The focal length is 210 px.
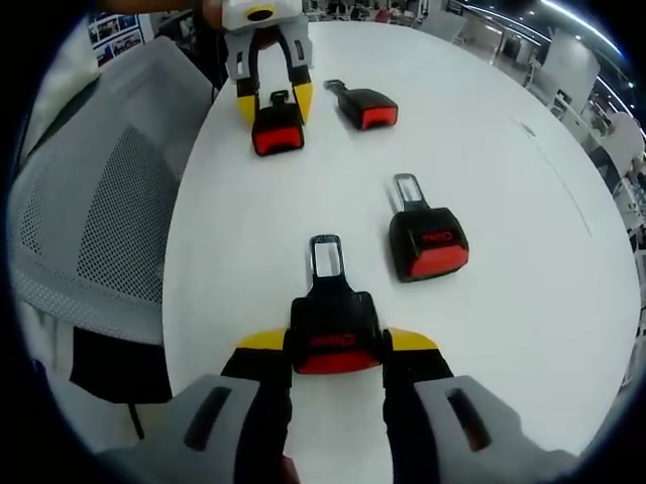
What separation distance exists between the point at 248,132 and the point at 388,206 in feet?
0.648

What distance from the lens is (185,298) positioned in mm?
142

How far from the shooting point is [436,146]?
224 millimetres

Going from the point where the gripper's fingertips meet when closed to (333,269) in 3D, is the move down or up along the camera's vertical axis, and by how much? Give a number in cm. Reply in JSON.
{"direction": "up", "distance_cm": 4.2}

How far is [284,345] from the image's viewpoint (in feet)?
0.296

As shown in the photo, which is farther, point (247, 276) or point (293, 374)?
point (247, 276)

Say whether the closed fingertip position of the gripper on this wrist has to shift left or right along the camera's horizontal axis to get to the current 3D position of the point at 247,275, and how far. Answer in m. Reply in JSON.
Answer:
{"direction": "left", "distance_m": 0.065}

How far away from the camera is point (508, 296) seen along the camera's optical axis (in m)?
0.138

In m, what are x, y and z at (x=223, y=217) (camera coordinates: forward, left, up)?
(0.177, 0.095, 0.022)

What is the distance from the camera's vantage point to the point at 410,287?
147mm

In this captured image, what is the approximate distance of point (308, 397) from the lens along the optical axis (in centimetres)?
11.3

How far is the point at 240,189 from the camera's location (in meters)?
0.191

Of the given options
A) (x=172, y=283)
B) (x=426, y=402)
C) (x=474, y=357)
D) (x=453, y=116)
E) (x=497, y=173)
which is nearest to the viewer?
(x=426, y=402)

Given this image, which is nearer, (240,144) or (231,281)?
(231,281)

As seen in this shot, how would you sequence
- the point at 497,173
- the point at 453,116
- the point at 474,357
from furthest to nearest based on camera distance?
the point at 453,116 → the point at 497,173 → the point at 474,357

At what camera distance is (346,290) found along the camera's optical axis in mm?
135

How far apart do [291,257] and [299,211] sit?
0.138 ft

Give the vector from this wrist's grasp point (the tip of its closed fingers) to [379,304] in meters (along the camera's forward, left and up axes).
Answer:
(0.017, -0.031, 0.018)

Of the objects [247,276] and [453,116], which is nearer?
[247,276]

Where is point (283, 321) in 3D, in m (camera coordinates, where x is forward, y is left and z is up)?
(0.137, 0.031, -0.054)

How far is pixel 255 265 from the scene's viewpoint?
0.156m

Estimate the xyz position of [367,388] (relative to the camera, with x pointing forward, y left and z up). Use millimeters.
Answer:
(115, -25, -96)

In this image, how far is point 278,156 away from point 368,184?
100 millimetres

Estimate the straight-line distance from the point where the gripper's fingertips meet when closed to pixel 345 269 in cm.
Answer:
5.1

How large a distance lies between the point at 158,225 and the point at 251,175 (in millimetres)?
129

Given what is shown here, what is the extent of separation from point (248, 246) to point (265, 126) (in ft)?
0.392

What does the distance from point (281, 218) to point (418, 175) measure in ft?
0.462
